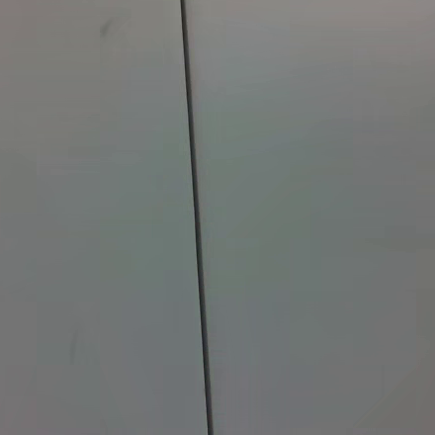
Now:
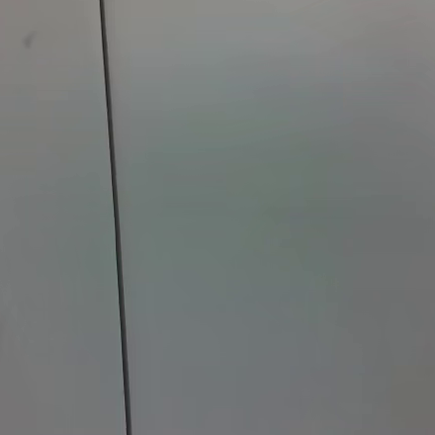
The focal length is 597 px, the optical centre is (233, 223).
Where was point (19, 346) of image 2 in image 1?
[94, 358]
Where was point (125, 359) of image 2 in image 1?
[207, 374]
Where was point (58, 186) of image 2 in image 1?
[135, 183]
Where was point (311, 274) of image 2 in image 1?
[414, 282]
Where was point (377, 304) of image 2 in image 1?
out of view
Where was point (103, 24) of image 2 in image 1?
[182, 8]
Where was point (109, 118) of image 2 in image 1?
[188, 109]
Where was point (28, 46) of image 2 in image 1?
[103, 34]
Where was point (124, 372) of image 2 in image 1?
[206, 389]
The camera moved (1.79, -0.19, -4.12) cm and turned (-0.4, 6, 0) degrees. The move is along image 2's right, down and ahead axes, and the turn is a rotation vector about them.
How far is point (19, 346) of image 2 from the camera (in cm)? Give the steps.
Same point in image 1: (94, 358)
Lens distortion: small
With the camera's turn undone = (94, 358) rotated by (0.4, -6, 0) degrees = (26, 358)
Shift in y = 358 − 346 = 12 px
Pixels from centre = 358 − 223 = 135 px
Depth = (focal length × move down − pixels from centre × move ahead) / shift = (597 × (-0.19) − 135 × (-4.12)) / 12 = (-113.43 − (-556.2)) / 12 = 442.77 / 12 = 36.9 cm
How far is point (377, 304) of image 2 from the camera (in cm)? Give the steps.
Same point in image 1: out of view, so can't triangulate
Depth by eye ≈ 46.5 cm
